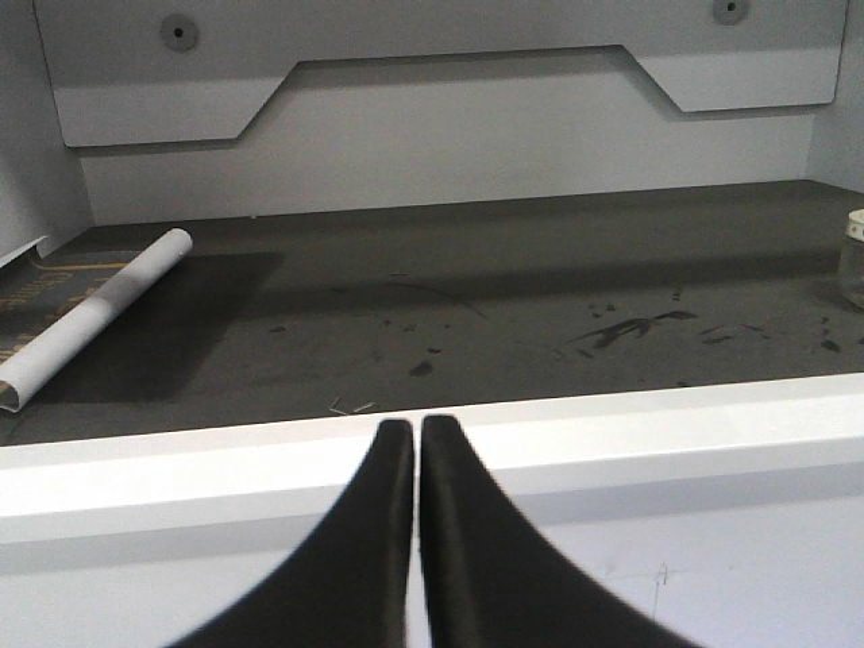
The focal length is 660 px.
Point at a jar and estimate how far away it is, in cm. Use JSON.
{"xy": [851, 273], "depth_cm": 60.8}
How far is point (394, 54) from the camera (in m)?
1.025
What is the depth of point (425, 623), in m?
0.413
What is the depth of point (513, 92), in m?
1.072
